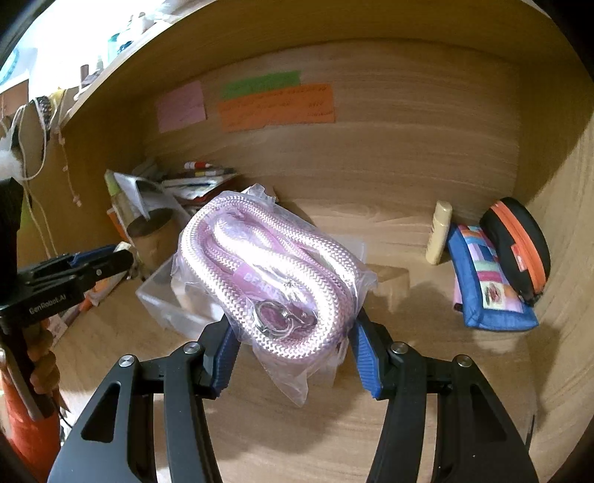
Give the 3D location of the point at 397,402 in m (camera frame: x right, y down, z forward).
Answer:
(0.030, 0.045, 0.050)

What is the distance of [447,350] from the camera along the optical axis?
203 millimetres

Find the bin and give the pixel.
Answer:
(156,294)

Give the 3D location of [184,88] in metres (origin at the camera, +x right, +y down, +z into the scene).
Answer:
(-0.214, -0.312, 0.334)

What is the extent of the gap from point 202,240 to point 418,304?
10.86 inches

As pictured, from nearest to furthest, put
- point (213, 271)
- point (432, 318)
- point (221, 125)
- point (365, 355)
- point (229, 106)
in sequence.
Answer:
point (365, 355)
point (213, 271)
point (432, 318)
point (229, 106)
point (221, 125)

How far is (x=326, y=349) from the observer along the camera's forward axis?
8.6 centimetres

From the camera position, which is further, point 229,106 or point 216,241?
point 229,106

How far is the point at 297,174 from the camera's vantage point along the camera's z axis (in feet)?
1.239

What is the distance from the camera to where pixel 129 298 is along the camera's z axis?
0.340m

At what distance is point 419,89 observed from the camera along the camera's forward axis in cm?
22.9

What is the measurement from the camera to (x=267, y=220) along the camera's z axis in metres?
0.132

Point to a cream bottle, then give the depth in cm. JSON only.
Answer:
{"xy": [438, 238], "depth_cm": 29.3}

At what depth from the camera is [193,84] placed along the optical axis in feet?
1.069

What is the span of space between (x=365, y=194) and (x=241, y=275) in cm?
30.2

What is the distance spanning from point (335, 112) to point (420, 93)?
0.438 ft

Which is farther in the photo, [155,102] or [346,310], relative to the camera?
[155,102]

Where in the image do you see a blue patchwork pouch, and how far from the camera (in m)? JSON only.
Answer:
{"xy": [486, 282], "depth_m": 0.195}

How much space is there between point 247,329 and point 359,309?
0.167ft

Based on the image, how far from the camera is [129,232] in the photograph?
1.036 feet
